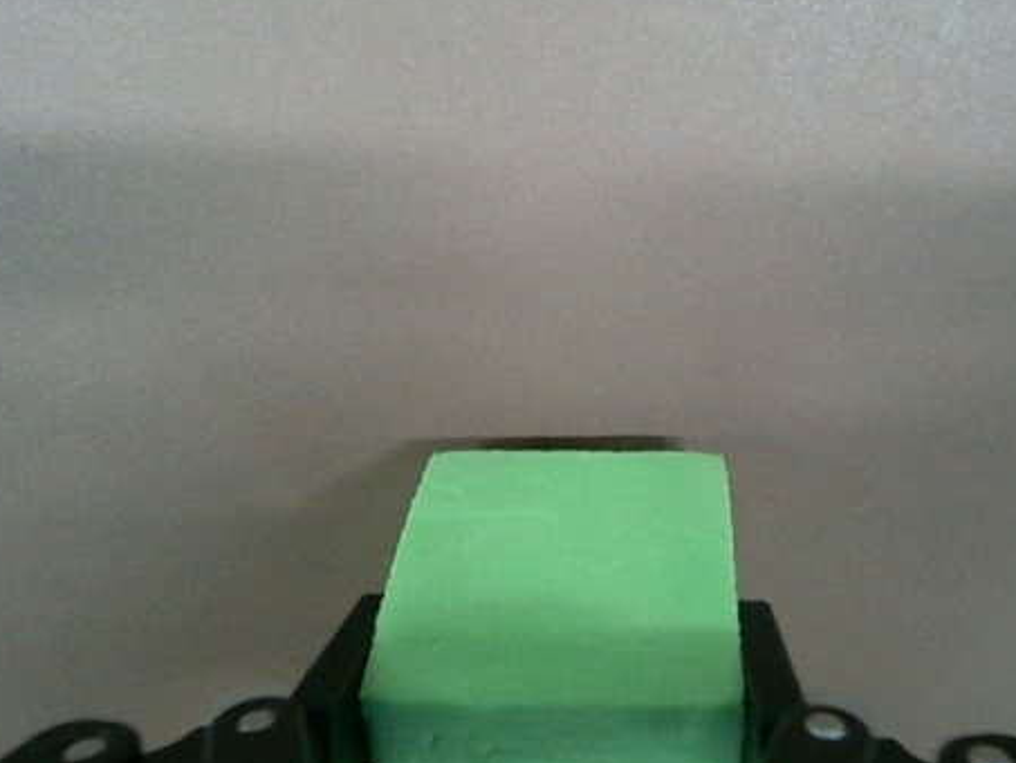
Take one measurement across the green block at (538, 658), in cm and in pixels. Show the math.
Physical span ≈ 5.6 cm
Opposite edges: (371, 658), (739, 658)
Span in pixels = 739 - 371 = 368 px
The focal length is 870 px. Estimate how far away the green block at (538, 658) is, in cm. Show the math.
Depth = focal length × physical span / span in pixels = 870 × 5.6 / 368 = 13.2 cm
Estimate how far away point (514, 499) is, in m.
0.158
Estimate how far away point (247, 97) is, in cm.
16.2
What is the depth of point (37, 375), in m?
0.171
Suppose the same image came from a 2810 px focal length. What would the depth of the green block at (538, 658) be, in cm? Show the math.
Depth = focal length × physical span / span in pixels = 2810 × 5.6 / 368 = 42.8 cm
